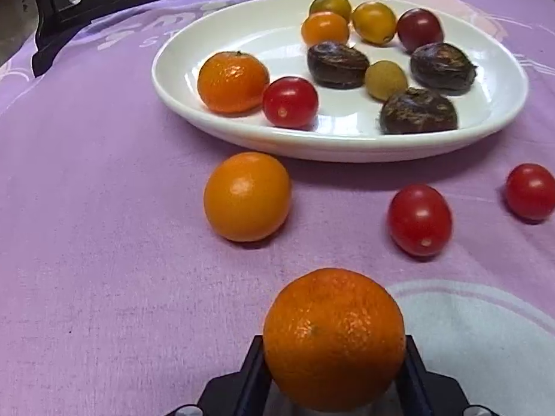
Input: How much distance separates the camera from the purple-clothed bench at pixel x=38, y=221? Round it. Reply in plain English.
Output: Its depth is about 16 centimeters.
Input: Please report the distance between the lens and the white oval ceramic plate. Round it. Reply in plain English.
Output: The white oval ceramic plate sits about 26 centimeters away.
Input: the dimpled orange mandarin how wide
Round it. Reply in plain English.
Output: roughly 4 centimeters
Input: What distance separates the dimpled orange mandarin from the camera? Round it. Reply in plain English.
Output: That's 10 centimeters.
